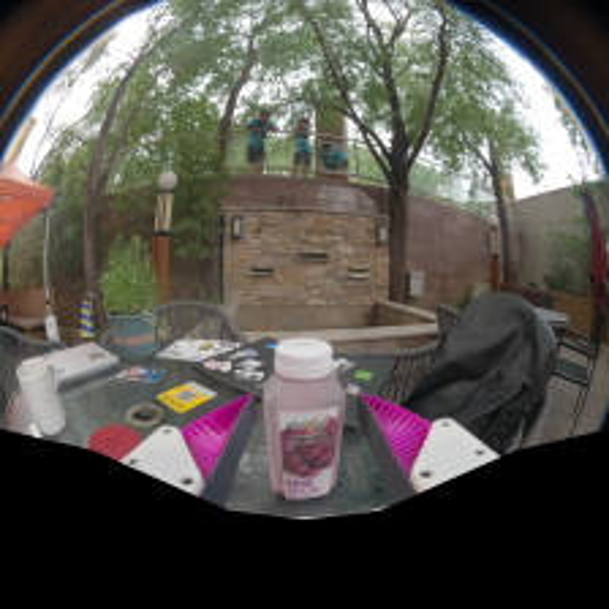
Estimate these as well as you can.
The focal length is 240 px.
closer to viewer the spot at pixel (322, 118) vs the yellow packet at (186, 398) = yellow packet at (186, 398)
the stone wall at (300, 259) distance from lens (m) = 3.24
farther from viewpoint the spot at pixel (449, 297) vs the teal mug at (131, 335) = spot at pixel (449, 297)
viewer distance to the spot at pixel (373, 172) (m) = 3.43
the spot at pixel (140, 401) camera depth (m) = 0.31
the spot at pixel (191, 123) vs the spot at pixel (256, 150) nearer = spot at pixel (191, 123)
measured distance the spot at pixel (322, 118) to the spot at pixel (191, 123) (m) = 2.09
